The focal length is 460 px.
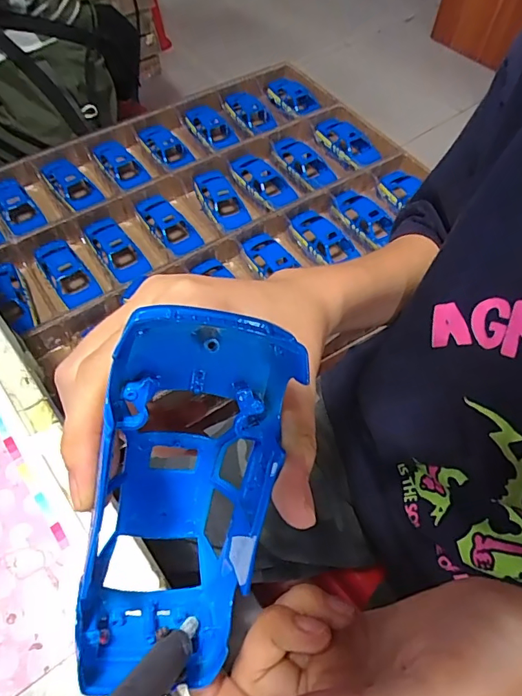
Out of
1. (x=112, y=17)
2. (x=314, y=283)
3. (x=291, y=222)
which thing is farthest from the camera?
(x=112, y=17)

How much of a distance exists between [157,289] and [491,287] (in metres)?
0.180

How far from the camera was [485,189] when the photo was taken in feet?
0.752

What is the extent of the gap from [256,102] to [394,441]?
67.8 centimetres

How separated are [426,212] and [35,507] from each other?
0.316 meters

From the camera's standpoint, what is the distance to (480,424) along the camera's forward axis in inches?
10.57

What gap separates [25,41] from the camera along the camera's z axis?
2.171 ft

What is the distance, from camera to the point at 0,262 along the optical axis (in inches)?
23.42

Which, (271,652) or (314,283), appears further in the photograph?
(314,283)

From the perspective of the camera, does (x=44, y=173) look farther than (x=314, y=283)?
Yes

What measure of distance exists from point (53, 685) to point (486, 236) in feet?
0.956

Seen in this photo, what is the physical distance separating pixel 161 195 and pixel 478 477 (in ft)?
1.829

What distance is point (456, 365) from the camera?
27.6 centimetres

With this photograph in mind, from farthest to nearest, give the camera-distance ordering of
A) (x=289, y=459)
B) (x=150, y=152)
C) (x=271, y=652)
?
(x=150, y=152), (x=271, y=652), (x=289, y=459)

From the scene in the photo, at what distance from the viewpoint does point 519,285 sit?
0.231 metres

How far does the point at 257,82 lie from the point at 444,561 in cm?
79.8

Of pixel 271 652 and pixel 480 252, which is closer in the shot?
pixel 271 652

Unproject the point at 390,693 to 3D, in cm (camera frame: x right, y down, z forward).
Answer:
(3.7, 9.8, 13.1)

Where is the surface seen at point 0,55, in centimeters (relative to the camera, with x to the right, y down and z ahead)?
(-36.7, -41.1, 64.9)

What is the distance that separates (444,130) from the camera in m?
1.692

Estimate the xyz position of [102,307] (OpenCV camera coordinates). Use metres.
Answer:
(-0.190, -0.048, 0.554)

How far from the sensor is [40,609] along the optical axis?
222 millimetres

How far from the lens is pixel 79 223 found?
24.35 inches
